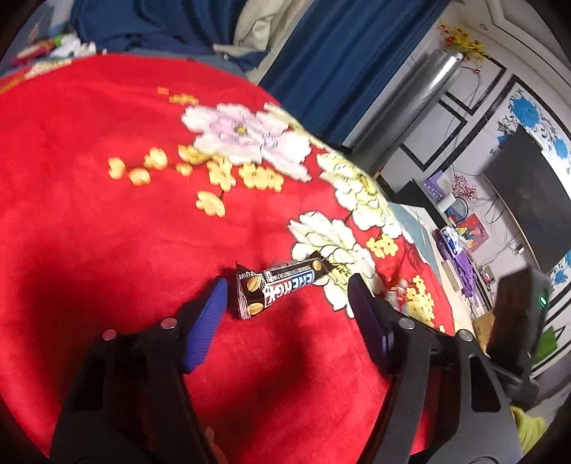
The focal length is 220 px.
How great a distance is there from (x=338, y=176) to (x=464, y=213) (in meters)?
2.17

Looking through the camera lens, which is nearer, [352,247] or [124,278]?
[124,278]

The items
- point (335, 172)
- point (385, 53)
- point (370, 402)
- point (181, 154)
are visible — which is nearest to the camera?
point (370, 402)

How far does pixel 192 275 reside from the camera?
4.36 inches

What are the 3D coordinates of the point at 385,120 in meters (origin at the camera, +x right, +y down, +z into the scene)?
(1.038, -1.113, 1.929)

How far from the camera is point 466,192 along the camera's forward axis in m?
1.55

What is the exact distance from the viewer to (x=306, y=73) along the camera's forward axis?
4.674 ft

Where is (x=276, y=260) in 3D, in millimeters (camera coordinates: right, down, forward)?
(-7, 24, 157)

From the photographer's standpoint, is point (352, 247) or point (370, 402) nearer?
point (370, 402)

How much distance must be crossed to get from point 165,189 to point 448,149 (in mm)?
2544

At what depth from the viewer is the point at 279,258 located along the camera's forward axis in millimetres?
159

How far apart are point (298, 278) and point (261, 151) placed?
0.16 meters

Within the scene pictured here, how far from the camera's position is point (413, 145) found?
2.03 m

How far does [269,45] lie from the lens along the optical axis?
1.06 metres

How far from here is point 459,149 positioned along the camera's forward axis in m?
1.64

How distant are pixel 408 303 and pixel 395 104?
2315mm

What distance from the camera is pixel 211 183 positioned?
0.544ft

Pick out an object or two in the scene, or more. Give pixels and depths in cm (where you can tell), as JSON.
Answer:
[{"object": "cluttered desk", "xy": [456, 250], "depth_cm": 86.5}, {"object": "red flowered blanket", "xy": [107, 214], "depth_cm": 9.4}, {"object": "dark television", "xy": [528, 200]}, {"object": "silver cylinder", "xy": [410, 104], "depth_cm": 168.7}, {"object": "dark brown candy bar wrapper", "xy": [276, 287], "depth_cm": 12.6}]
